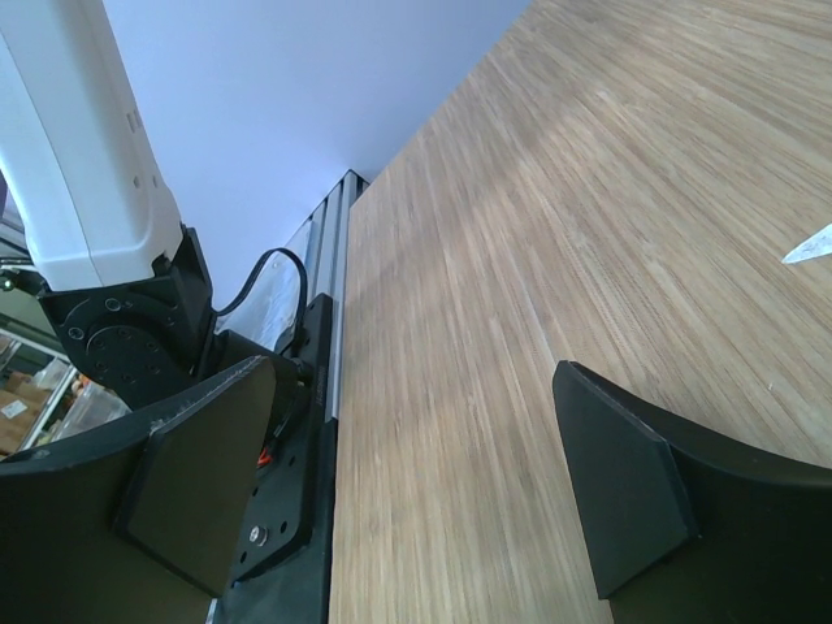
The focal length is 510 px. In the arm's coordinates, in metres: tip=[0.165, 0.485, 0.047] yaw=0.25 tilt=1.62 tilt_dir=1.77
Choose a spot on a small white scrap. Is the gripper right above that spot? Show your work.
Small white scrap: at (807, 250)
Spot straight below the gripper: (530, 439)
Error right in the image ≈ 0.098 m
Error up in the image ≈ 0.014 m
Image right, in the arm's axes = (cos(yaw), sin(yaw)) = (cos(0.25), sin(0.25)) = (0.969, 0.247)
Image up, in the arm's axes = (-sin(yaw), cos(yaw)) = (-0.247, 0.969)
Move = error right · image right + error up · image up = 0.098 · (0.969, 0.247) + 0.014 · (-0.247, 0.969) = (0.092, 0.038) m
New position = tip + move = (0.165, 0.485) + (0.092, 0.038) = (0.257, 0.523) m
Distance to move = √(0.092² + 0.038²) = 0.100 m
Lined up (within 0.02 m)? 0.100 ≥ 0.02, so no
